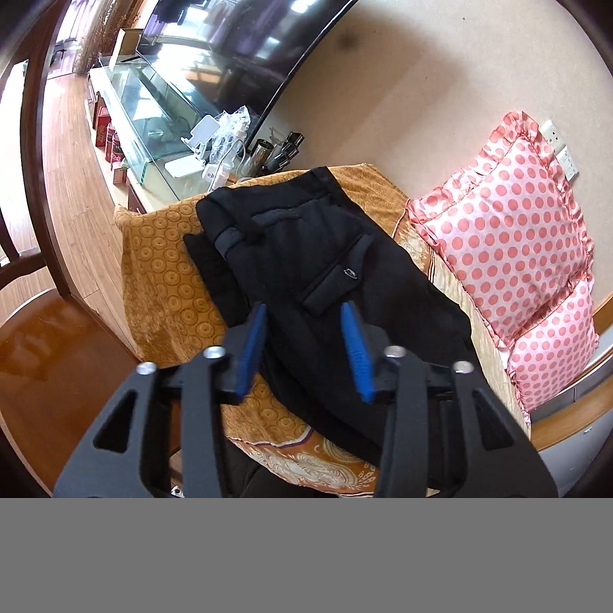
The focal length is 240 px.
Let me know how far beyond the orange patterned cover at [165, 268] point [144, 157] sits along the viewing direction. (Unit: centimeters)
38.9 centimeters.

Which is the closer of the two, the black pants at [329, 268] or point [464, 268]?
The black pants at [329, 268].

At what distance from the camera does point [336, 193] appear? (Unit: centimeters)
27.5 centimeters.

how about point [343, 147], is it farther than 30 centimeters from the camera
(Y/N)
Y.

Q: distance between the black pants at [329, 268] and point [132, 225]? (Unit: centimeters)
15.5 centimeters.

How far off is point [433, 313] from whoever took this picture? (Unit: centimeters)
26.6 centimeters.

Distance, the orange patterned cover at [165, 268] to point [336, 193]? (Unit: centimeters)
20.6 centimeters.

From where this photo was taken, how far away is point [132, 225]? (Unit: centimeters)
13.6 centimeters.

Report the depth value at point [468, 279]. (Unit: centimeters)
45.5 centimeters.

